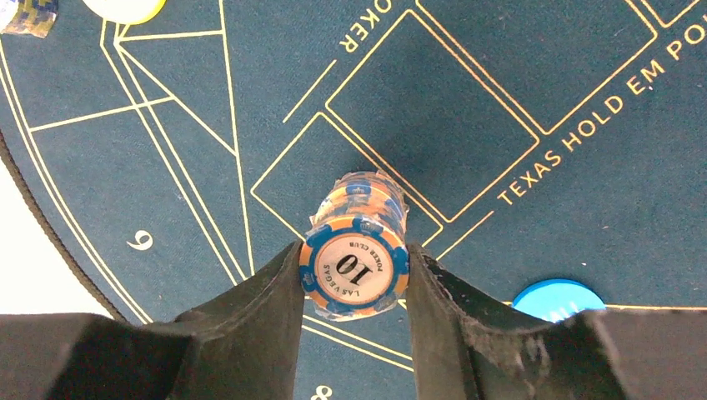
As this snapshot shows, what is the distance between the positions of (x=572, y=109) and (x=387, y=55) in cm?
9.1

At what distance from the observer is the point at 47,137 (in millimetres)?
206

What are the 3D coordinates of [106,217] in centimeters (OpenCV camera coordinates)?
(-15.1, 0.8, 21.5)

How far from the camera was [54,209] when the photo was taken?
0.219 m

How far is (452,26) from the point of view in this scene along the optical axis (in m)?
0.165

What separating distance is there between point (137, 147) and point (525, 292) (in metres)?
0.227

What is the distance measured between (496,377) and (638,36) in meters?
0.177

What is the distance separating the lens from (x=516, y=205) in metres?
0.183

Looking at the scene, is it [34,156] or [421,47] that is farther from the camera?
[34,156]

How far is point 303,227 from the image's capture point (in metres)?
0.201

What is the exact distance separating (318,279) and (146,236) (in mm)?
140

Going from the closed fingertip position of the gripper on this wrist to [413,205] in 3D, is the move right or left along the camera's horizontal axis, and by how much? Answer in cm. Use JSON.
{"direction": "right", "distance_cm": 3.0}

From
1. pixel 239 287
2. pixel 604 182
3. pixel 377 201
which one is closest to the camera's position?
pixel 239 287

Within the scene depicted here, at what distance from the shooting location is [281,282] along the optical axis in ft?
0.327

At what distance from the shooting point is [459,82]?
0.171m

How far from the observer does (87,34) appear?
0.614ft

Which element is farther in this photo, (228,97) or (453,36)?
(228,97)

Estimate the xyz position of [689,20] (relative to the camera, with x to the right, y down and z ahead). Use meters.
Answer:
(0.142, -0.078, 0.153)

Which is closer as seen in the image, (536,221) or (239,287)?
(239,287)

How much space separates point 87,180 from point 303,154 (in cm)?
13.3

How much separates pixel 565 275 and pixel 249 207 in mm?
174

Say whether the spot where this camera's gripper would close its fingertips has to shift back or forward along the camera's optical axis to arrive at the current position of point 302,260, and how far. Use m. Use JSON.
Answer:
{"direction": "back", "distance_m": 0.024}

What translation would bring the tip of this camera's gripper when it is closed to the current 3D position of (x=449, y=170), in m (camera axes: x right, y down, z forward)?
(0.048, -0.035, 0.033)

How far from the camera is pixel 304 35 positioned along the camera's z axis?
0.570ft

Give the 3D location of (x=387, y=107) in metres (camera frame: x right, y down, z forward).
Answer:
(0.015, -0.048, 0.178)

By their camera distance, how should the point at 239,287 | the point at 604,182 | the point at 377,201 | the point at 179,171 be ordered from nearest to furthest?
1. the point at 239,287
2. the point at 377,201
3. the point at 604,182
4. the point at 179,171

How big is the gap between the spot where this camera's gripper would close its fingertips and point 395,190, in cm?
4.1
